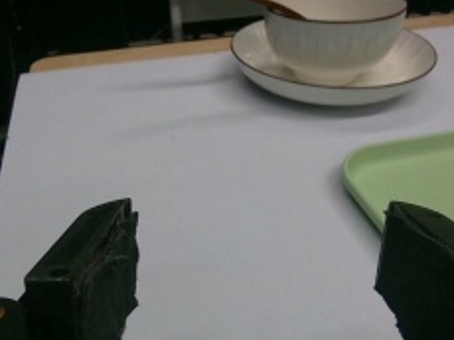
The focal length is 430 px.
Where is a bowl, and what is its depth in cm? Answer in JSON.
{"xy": [330, 44], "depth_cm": 32.5}
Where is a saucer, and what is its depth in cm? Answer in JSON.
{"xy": [383, 87], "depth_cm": 32.6}
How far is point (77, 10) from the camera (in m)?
1.690
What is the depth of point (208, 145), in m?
0.324
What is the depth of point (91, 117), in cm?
35.8
